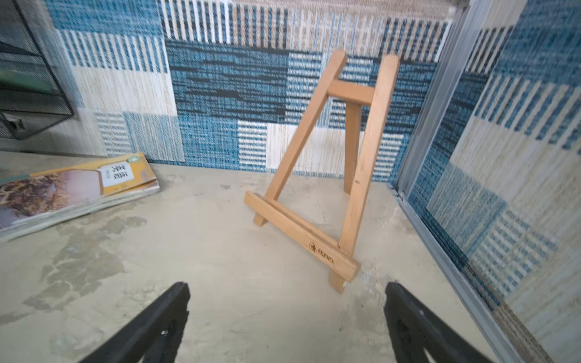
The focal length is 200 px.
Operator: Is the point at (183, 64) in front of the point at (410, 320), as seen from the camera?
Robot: no
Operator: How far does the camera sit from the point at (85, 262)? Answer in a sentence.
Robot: In this image, the depth of the point at (85, 262) is roughly 27.6 cm.
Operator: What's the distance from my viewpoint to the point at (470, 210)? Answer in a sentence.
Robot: The z-distance from the camera to the point at (470, 210) is 35.3 cm.
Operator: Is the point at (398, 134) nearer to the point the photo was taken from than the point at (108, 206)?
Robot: no
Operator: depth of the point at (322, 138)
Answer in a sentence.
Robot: From the viewpoint of this photo, the point at (322, 138) is 49.8 cm away.
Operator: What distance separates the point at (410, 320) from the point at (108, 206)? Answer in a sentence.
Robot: The direct distance between the point at (410, 320) and the point at (108, 206) works out to 46.7 cm.
